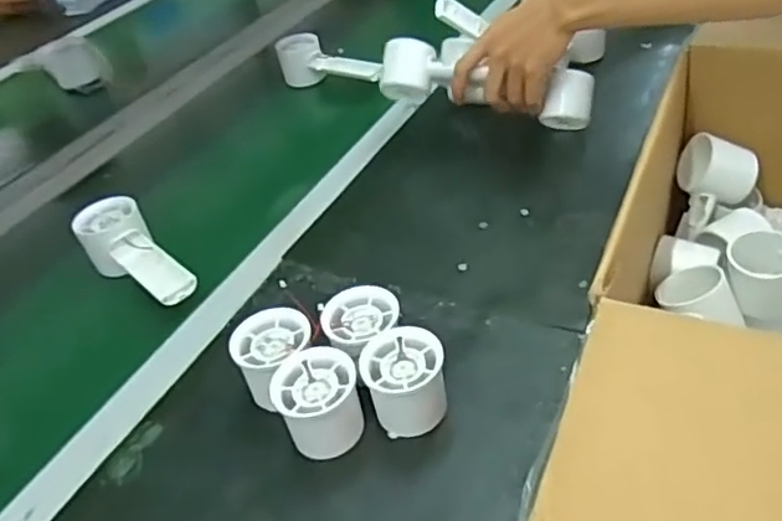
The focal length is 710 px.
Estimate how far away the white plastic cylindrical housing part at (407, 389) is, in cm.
49.7
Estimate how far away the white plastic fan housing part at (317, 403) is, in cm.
48.7
